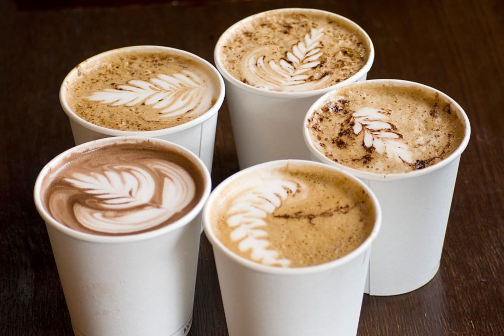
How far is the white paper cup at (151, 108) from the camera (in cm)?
99.5
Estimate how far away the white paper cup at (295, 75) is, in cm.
102.9
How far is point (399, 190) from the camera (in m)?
0.968
